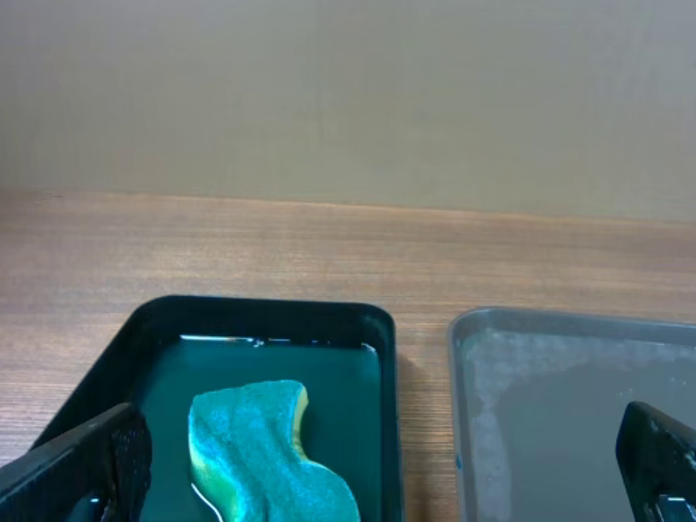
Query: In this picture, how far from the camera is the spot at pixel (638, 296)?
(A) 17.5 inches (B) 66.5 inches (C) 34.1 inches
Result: (A) 17.5 inches
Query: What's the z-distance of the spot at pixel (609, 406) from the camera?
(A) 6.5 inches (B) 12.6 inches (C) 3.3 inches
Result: (B) 12.6 inches
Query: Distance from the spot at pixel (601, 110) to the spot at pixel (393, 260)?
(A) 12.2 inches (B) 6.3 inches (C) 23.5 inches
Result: (A) 12.2 inches
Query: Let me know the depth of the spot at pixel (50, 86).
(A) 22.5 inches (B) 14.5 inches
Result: (A) 22.5 inches
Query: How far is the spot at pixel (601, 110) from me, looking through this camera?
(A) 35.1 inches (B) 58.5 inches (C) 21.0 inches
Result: (C) 21.0 inches
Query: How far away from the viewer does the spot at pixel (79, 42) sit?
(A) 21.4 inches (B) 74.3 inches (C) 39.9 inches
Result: (A) 21.4 inches
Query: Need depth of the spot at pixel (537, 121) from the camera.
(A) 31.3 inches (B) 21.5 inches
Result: (B) 21.5 inches
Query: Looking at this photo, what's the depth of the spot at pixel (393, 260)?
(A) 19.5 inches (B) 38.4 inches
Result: (A) 19.5 inches
